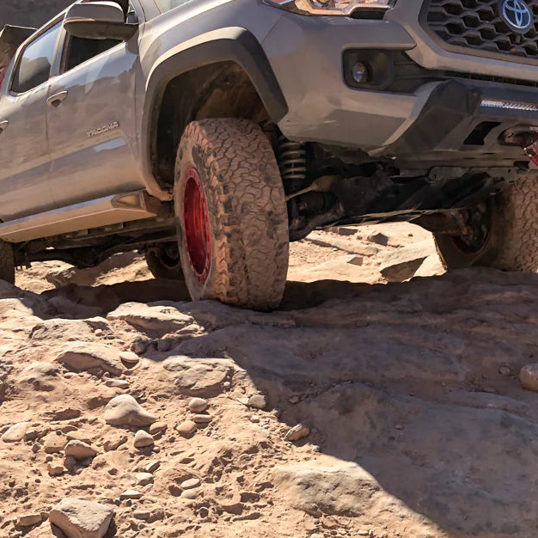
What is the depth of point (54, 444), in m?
2.09
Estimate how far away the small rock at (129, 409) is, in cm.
222.7
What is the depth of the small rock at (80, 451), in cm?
203.1
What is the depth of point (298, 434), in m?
2.12
